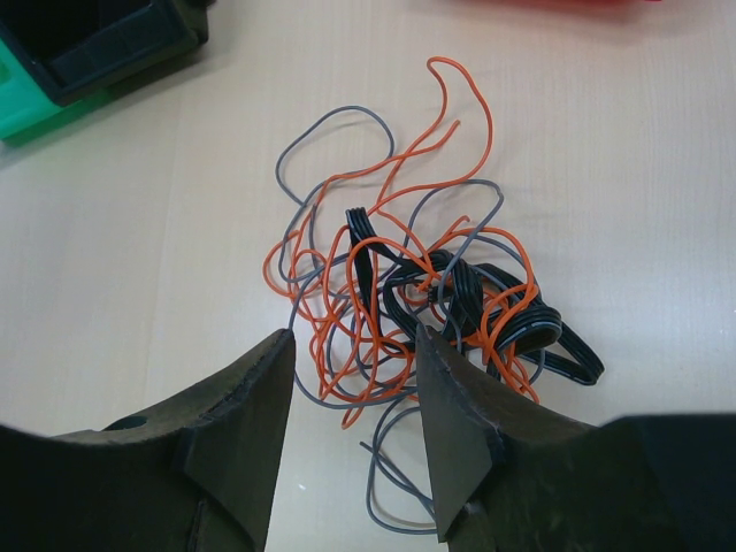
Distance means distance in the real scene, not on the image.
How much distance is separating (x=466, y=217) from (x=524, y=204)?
0.027 metres

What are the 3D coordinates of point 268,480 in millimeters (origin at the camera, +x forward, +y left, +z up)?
(111, 25, -49)

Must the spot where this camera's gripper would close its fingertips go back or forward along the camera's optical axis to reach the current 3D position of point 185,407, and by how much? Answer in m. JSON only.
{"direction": "back", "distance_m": 0.066}

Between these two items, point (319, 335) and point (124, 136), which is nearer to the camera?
point (319, 335)

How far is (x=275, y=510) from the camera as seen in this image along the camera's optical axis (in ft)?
0.754

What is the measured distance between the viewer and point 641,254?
19.0cm

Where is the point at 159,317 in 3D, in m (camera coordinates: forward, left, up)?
(0.280, 0.131, -0.024)

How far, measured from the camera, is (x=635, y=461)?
0.033 m

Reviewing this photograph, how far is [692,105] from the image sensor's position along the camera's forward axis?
0.633 feet

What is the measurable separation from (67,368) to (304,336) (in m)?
0.182

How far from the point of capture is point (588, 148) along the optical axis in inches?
8.09

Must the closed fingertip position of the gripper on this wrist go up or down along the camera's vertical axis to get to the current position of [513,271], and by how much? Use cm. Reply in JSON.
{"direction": "up", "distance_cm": 2.3}

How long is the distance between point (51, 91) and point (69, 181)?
6.4 centimetres

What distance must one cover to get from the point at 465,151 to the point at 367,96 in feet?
0.223

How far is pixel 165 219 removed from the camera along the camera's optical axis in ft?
0.963

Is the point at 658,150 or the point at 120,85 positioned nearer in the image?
the point at 658,150

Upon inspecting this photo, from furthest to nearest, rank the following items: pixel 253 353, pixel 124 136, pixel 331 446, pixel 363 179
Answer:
pixel 124 136 > pixel 363 179 > pixel 331 446 > pixel 253 353

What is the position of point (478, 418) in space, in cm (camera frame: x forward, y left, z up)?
(7.6, -1.8, -2.3)

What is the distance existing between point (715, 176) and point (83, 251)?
1.211ft

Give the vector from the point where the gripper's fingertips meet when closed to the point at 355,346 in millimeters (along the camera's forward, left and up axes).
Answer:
(55, 1, -11)

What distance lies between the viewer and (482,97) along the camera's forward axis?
22.8 centimetres

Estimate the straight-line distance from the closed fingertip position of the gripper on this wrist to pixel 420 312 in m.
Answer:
0.071

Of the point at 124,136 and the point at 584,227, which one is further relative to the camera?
the point at 124,136

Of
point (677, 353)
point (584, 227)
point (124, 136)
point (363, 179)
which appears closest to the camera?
point (677, 353)

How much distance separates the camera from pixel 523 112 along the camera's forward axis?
21.9 cm

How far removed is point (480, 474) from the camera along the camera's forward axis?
6.5cm

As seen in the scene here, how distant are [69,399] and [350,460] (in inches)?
8.01
